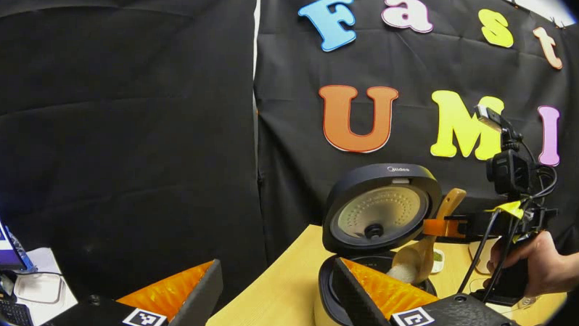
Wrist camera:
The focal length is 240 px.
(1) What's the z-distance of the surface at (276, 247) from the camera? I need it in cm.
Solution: Looks like 109.0 cm.
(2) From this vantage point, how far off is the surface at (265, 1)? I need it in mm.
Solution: 870 mm or so.
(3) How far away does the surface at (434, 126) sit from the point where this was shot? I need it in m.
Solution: Looks like 0.770 m.
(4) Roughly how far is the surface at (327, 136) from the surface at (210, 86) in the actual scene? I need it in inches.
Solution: Best guess: 19.8 in.
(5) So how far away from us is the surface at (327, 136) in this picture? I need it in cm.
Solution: Around 91.9 cm.
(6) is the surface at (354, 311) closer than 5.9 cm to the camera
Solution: No.
